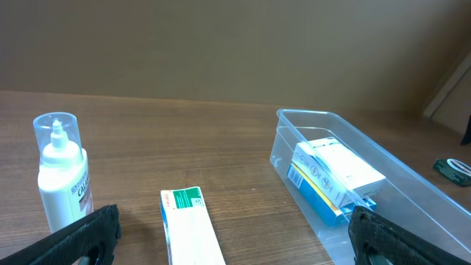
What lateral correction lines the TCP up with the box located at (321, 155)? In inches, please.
4.5 in right.

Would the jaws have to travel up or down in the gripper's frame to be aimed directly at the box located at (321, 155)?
Down.

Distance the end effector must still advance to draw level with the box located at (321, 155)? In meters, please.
0.205 m.

